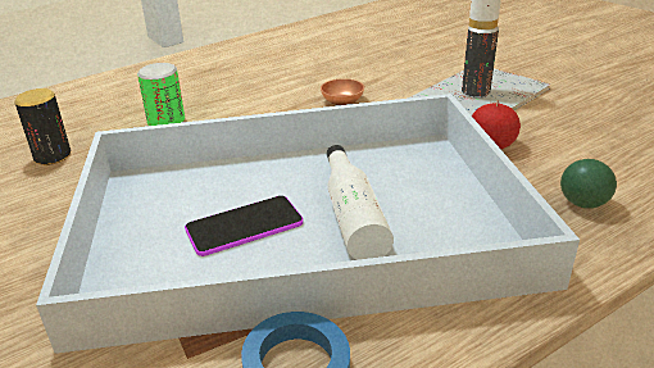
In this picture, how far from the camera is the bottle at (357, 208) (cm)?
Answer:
76.5 cm
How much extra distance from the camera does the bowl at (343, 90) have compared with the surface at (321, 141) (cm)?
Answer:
18.8 cm
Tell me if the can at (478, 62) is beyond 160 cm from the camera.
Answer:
No
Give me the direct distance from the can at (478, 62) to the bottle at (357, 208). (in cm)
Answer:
48.6 cm
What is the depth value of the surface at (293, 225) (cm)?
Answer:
82.3 cm
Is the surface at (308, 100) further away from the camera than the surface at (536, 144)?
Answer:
Yes
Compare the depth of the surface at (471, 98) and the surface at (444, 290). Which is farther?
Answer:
The surface at (471, 98)
